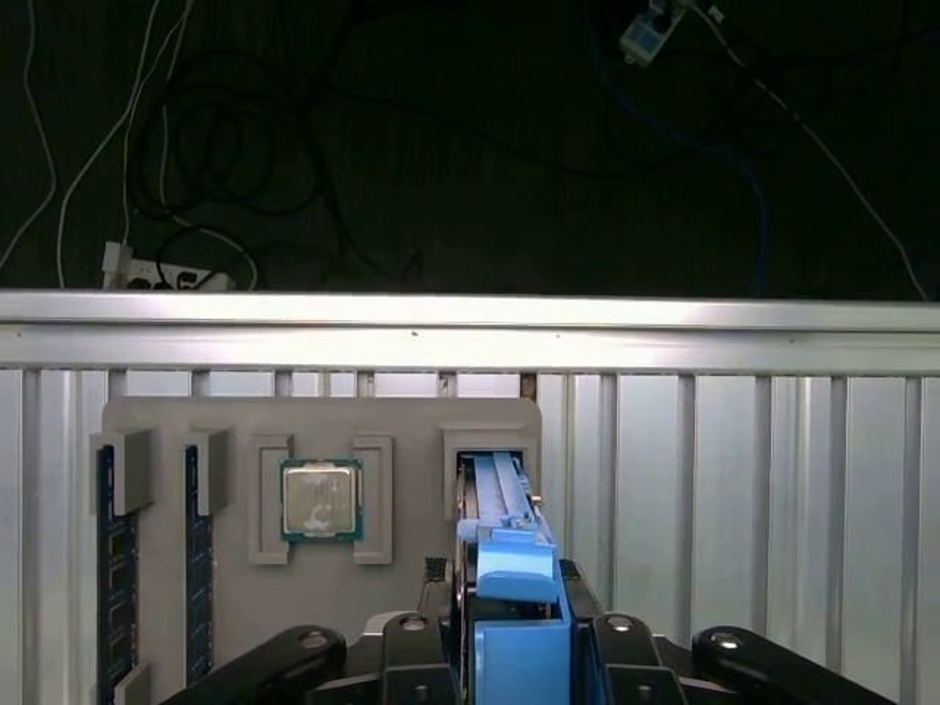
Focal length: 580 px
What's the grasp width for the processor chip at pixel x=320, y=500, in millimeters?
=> 36
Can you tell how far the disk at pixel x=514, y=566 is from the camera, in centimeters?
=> 13.1
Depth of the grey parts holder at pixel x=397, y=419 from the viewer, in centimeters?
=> 27.4
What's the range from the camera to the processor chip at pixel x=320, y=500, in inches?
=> 10.3
